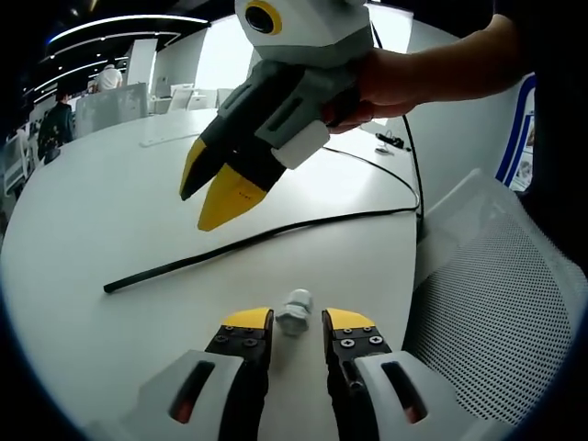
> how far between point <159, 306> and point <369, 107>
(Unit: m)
0.221 m
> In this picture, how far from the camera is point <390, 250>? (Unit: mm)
230 mm
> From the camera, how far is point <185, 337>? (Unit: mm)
98 mm
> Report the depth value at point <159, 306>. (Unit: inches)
4.2 in
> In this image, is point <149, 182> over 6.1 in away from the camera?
yes
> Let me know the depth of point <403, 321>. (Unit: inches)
5.8 in
